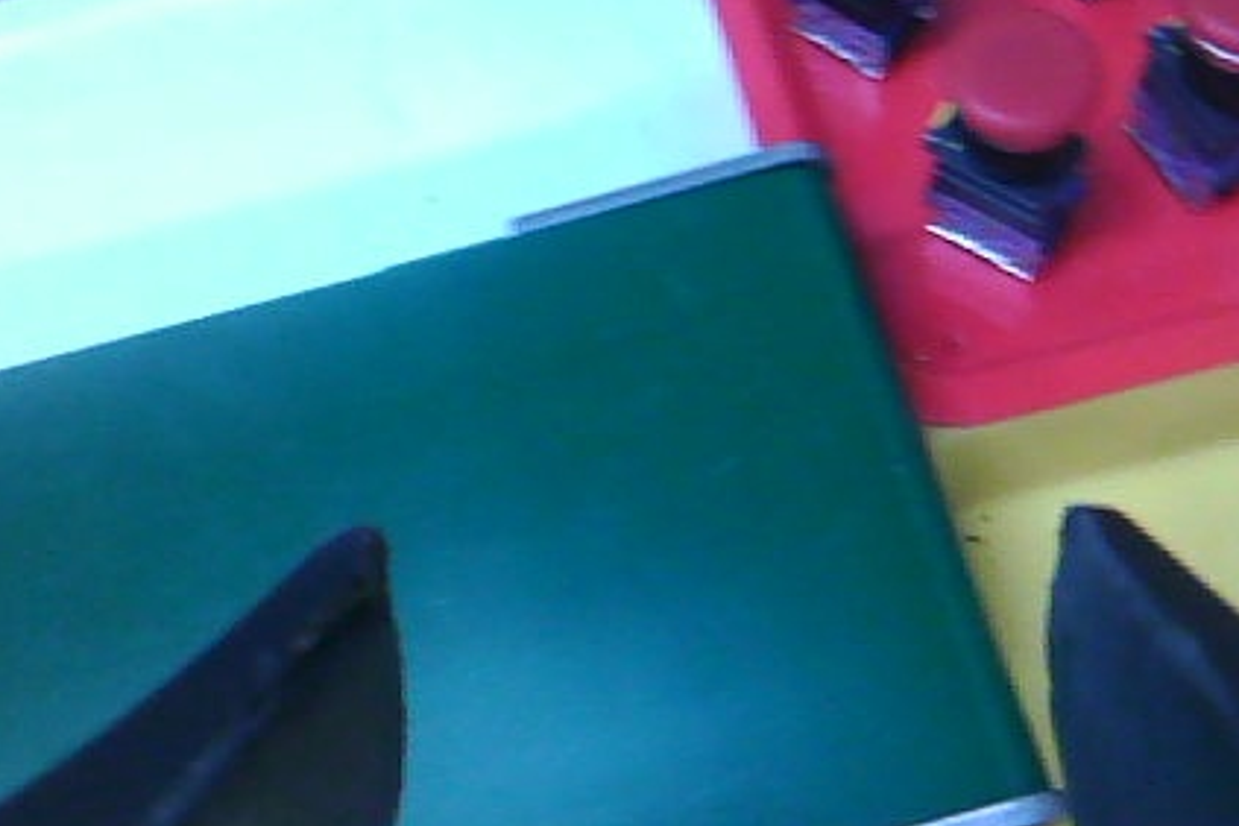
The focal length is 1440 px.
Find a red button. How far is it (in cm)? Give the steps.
Position in the image: (1029, 77)
Endpoints: (953, 80), (1099, 80)
Span in pixels = 1099 - 953 = 146 px
Actual span ≈ 3.4 cm
Depth = focal length * actual span / span in pixels = 1440 * 3.4 / 146 = 33.5 cm
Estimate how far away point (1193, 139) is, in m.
0.384
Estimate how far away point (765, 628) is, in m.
0.298
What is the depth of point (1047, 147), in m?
0.344
